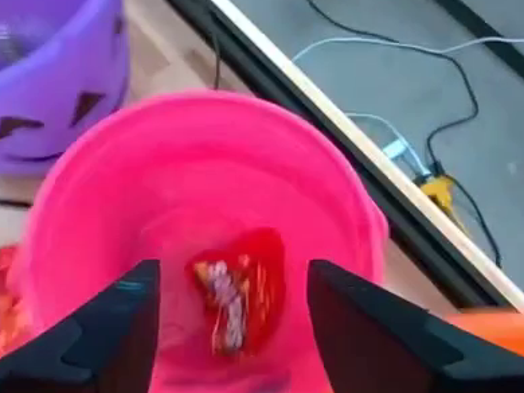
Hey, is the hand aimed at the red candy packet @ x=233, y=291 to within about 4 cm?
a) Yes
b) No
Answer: b
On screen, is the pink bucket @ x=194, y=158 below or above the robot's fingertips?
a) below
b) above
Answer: b
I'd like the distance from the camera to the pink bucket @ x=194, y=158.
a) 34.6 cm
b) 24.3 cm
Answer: b
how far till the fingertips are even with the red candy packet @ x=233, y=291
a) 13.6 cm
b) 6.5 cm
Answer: a
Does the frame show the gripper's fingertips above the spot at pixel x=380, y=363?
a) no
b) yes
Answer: b
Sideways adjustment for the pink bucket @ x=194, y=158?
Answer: 1.6 cm to the left.
